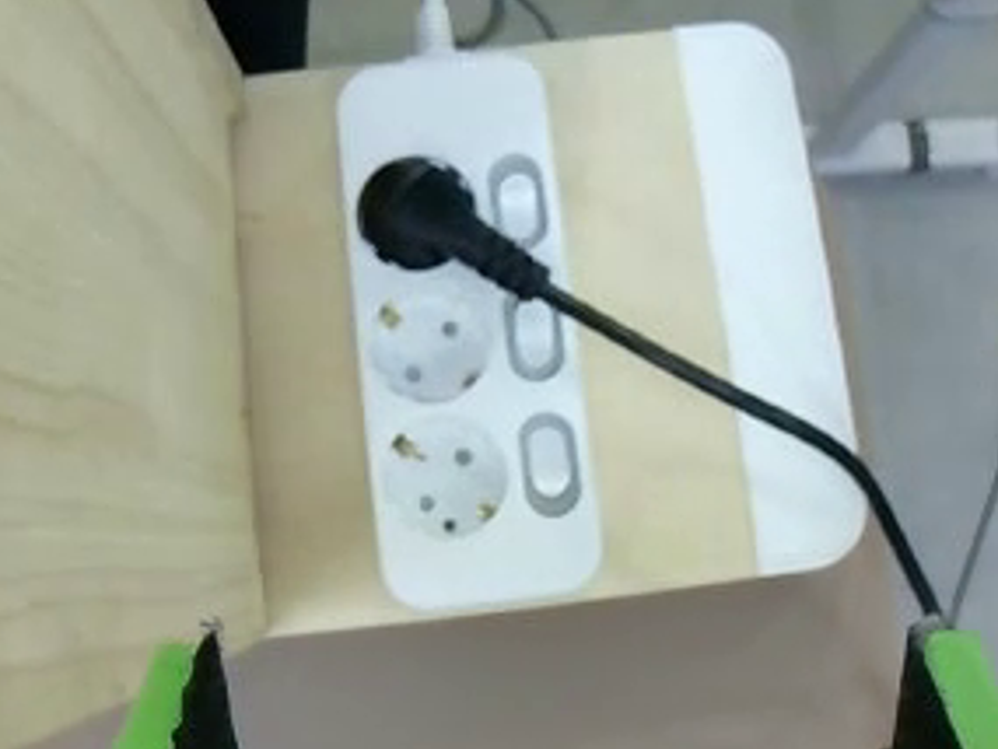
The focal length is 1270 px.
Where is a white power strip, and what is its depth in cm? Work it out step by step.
Location: (474, 400)
Edges: (435, 58), (496, 604)
Apparent size = √((496 − 435)² + (604 − 58)²) = 549 px
Physical size ≈ 17.7 cm
Distance = focal length × physical size ÷ apparent size = 1270 × 17.7 ÷ 549 = 40.9 cm
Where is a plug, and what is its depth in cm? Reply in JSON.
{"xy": [418, 222], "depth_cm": 39.5}
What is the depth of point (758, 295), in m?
0.440
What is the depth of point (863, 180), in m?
1.448
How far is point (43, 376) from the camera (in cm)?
21.6
